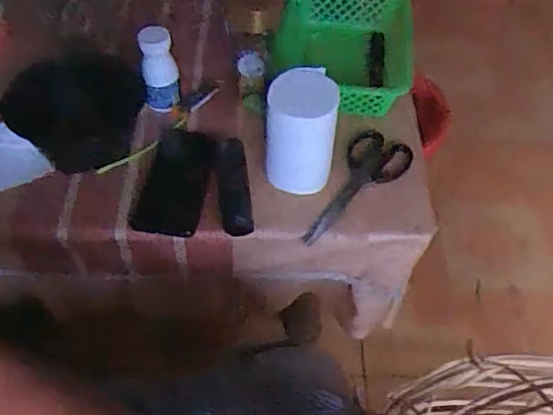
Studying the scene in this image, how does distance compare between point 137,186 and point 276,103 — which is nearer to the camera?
point 276,103

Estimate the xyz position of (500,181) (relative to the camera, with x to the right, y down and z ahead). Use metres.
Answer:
(0.497, -0.058, 1.296)

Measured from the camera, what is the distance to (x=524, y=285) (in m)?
1.142

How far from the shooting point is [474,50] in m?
1.682

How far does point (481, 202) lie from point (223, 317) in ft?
2.376

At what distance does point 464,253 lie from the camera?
1.125 m

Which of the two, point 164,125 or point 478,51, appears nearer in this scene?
point 164,125

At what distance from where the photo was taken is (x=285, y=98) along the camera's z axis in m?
0.642

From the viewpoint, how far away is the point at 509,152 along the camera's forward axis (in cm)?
137.8

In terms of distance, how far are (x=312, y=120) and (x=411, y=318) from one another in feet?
1.979

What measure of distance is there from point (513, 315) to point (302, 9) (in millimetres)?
704

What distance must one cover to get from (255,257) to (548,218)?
2.557ft

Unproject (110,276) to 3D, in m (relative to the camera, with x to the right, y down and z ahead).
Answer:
(-0.213, 0.088, 0.748)

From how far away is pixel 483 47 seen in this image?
167.4 cm

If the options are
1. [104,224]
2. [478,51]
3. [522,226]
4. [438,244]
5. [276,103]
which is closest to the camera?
[276,103]

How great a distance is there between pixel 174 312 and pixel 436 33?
4.283 ft

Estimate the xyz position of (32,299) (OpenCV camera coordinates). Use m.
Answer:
(-0.318, 0.120, 0.760)

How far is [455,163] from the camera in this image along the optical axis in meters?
1.381

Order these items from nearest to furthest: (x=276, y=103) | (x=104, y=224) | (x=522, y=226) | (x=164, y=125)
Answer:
(x=276, y=103) < (x=104, y=224) < (x=164, y=125) < (x=522, y=226)

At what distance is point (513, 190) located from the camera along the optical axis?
128.4 cm

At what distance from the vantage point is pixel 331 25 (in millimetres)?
931

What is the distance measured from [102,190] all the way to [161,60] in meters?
0.180

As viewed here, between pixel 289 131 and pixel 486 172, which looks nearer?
pixel 289 131
